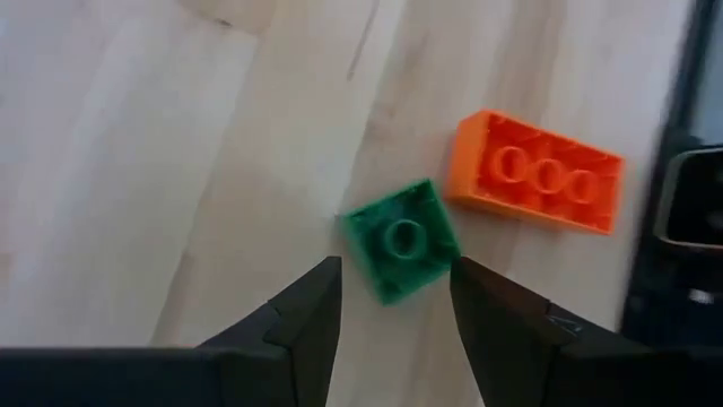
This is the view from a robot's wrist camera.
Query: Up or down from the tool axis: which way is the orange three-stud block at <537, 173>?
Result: For pointing at the orange three-stud block at <537, 173>, the required vertical shift in the gripper's own frame is up.
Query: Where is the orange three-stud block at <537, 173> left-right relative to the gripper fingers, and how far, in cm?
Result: Roughly 5.3 centimeters to the right for the orange three-stud block at <537, 173>.
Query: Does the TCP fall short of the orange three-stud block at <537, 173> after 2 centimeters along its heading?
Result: yes
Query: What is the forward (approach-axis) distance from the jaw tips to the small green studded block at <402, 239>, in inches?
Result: Roughly 0.5 inches ahead of the tips.
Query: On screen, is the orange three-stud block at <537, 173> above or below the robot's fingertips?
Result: In the photo, the orange three-stud block at <537, 173> is above the robot's fingertips.
